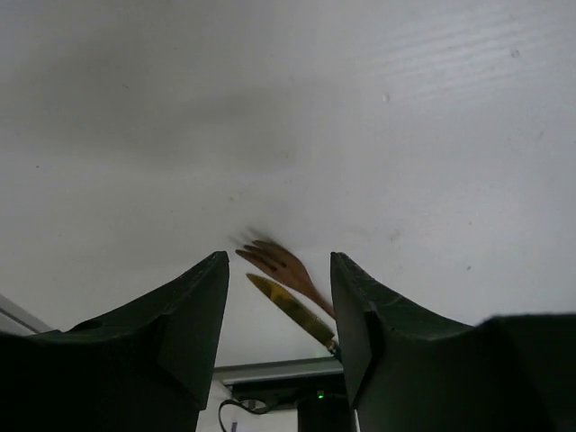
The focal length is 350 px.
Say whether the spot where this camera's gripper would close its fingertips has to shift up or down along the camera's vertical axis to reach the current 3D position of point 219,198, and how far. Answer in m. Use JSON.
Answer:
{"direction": "up", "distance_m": 0.028}

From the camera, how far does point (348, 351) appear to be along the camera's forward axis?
99mm

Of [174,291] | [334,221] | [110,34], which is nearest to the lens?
[174,291]

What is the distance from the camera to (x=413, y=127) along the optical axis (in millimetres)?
154

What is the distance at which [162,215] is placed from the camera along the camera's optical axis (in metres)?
0.195

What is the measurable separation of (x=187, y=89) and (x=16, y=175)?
10.6cm

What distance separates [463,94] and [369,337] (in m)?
0.117

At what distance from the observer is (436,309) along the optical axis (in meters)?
0.266

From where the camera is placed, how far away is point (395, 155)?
0.165m

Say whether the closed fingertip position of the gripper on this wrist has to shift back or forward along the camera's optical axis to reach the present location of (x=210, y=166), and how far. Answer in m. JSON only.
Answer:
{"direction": "forward", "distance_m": 0.021}

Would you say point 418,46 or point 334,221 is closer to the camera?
point 418,46

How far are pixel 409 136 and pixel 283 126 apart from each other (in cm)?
5.7

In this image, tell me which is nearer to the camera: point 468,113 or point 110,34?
point 110,34

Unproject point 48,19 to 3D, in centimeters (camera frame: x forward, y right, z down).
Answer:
(12.4, -8.6, -7.1)

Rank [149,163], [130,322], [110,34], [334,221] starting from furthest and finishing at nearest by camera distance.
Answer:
[334,221] > [149,163] > [110,34] > [130,322]

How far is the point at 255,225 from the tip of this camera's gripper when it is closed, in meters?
0.055

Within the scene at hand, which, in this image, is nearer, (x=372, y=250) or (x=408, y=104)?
(x=408, y=104)

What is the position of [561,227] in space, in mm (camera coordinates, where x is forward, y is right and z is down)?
(199, 155, 4)

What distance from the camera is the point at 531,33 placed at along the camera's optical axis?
0.413 ft

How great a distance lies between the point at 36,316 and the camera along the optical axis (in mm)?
278

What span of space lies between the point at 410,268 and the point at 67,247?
21.7 centimetres

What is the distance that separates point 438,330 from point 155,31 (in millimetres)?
132

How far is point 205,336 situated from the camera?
109 millimetres

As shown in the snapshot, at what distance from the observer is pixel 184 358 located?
0.289ft

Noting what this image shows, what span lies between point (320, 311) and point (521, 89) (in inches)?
7.49

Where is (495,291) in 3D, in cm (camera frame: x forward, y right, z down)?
(24.8, 14.5, 5.0)

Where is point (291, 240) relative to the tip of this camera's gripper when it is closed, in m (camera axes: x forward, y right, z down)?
(0.060, 0.006, -0.005)
